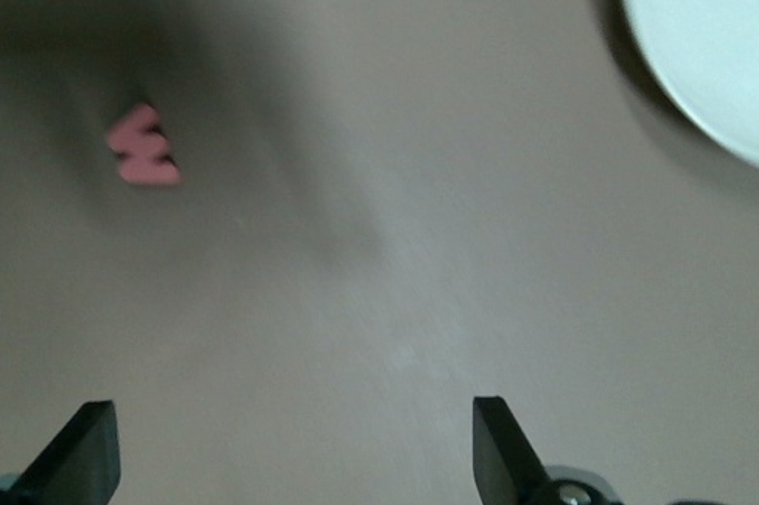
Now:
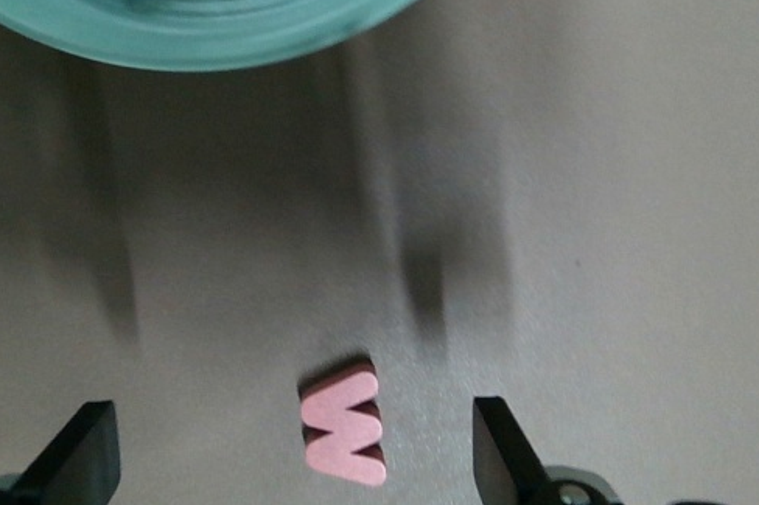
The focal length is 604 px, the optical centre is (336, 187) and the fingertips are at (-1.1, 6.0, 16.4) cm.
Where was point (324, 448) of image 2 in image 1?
[133, 166]
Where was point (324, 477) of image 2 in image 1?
[139, 186]
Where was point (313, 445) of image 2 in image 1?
[125, 166]
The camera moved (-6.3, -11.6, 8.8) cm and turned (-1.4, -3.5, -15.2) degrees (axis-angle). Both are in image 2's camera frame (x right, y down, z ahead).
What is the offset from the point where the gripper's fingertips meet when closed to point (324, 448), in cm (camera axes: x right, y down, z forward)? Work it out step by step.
Match in image 1: (133, 166)
Lens distortion: small
Without the rotation = (133, 166) rotated by (1.4, 3.5, 15.2) degrees = (187, 105)
Parallax in y = 105 - 448 = -343 px
Pixels from centre = 105 - 187 = -82 px
Depth = (focal length * move down - pixels from centre * move ahead) / parallax = (604 * (-11.6) - (-82) * 8.8) / (-343) = (-7006.4 - (-721.6)) / (-343) = -6284.8 / (-343) = 18.3 cm
Right of the camera = (x - centre x) * depth / focal length = (324 - 336) * 18.3 / 604 = -0.4 cm
Down from the camera = (y - centre y) * depth / focal length = (448 - 187) * 18.3 / 604 = 7.9 cm
Offset = (right, down, depth) - fingertips = (-0.4, 7.9, 18.3) - (-1.1, 6.0, 16.4) = (0.7, 1.9, 1.9) cm
Between the fingers? no
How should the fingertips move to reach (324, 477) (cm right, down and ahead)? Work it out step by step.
Match in image 1: (139, 186)
Lens distortion: small
Without the rotation = (139, 186) rotated by (1.4, 3.5, 15.2) degrees = (187, 126)
Parallax in y = 126 - 477 = -351 px
Pixels from centre = 126 - 187 = -61 px
Depth = (focal length * move down - pixels from centre * move ahead) / parallax = (604 * (-11.6) - (-61) * 8.8) / (-351) = (-7006.4 - (-536.8)) / (-351) = -6469.6 / (-351) = 18.4 cm
Right of the camera = (x - centre x) * depth / focal length = (324 - 336) * 18.4 / 604 = -0.4 cm
Down from the camera = (y - centre y) * depth / focal length = (477 - 187) * 18.4 / 604 = 8.8 cm
Offset = (right, down, depth) - fingertips = (-0.4, 8.8, 18.4) - (-1.1, 6.0, 16.4) = (0.7, 2.8, 2.0) cm
Between the fingers? no
